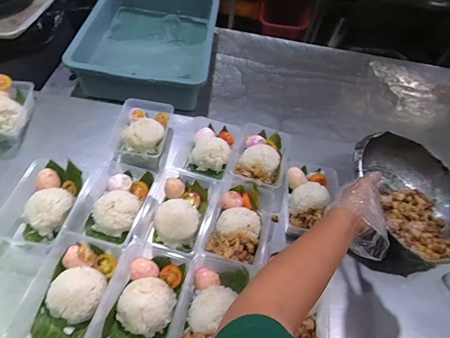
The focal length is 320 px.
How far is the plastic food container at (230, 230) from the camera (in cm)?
62.9
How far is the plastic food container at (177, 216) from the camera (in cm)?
62.6
